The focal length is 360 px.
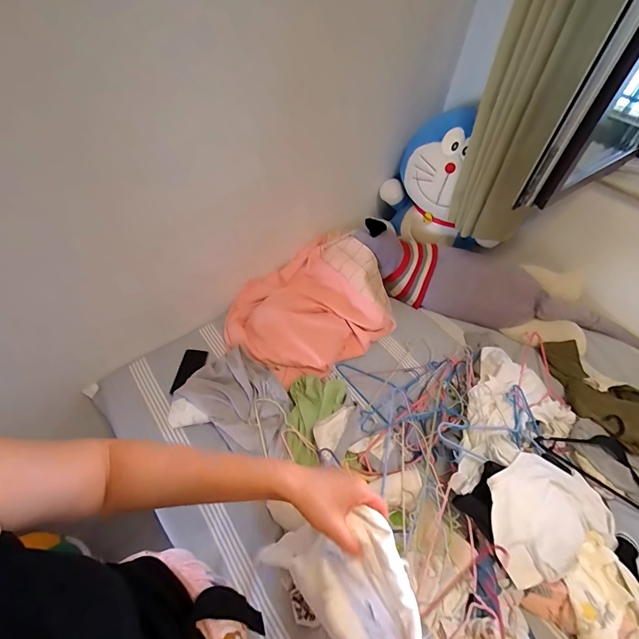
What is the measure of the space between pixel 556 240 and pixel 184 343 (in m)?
1.26

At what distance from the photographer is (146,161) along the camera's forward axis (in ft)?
1.72

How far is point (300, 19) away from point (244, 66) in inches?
2.95

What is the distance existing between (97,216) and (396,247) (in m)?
0.88

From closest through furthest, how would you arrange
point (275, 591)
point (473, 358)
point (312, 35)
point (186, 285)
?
point (312, 35) → point (275, 591) → point (186, 285) → point (473, 358)

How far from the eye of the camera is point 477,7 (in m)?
1.12

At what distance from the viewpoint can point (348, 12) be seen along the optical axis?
16.89 inches

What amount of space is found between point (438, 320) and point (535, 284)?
326 mm

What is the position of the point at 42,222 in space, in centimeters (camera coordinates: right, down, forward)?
(-47.6, -16.7, 59.7)

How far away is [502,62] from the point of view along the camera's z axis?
0.91 meters

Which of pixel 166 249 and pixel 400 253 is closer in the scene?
pixel 166 249

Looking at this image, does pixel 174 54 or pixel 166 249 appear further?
pixel 166 249

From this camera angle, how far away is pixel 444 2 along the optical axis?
103.1 centimetres

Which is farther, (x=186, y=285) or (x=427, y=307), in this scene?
(x=427, y=307)

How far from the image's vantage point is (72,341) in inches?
34.98

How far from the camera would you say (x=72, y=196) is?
0.56 meters

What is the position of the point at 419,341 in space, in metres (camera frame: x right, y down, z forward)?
(0.350, 0.075, 1.259)

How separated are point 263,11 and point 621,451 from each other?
123.6 cm

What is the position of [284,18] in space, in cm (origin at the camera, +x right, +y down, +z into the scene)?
(-3.5, -29.8, 34.6)

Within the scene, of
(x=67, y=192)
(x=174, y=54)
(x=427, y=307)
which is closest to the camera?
(x=174, y=54)

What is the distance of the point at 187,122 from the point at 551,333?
122.9 centimetres

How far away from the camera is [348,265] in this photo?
1215 millimetres

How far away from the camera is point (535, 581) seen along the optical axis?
0.75 metres
